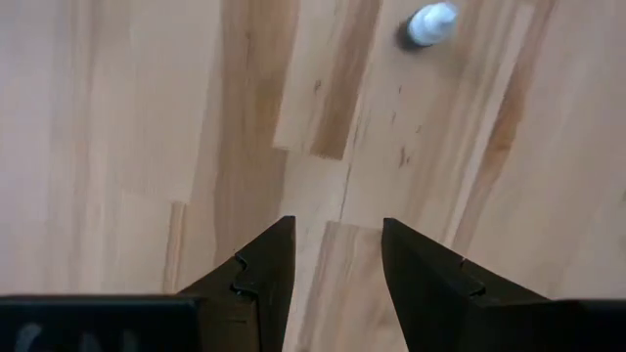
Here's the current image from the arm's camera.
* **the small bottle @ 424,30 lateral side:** right
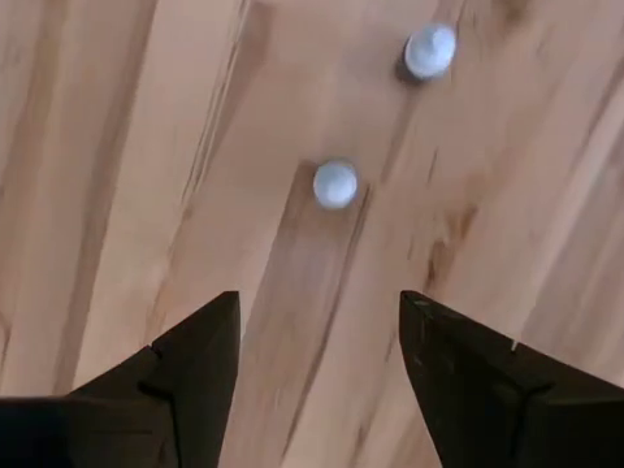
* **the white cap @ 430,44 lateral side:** right
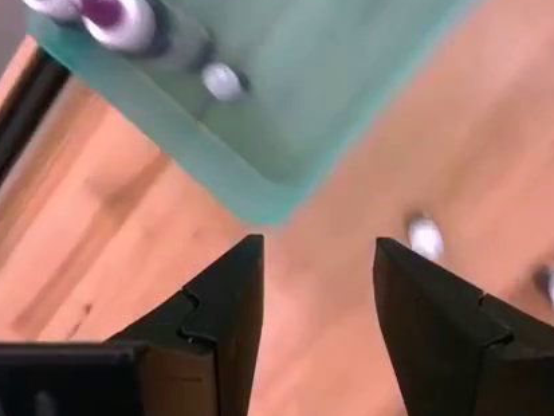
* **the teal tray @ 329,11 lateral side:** right
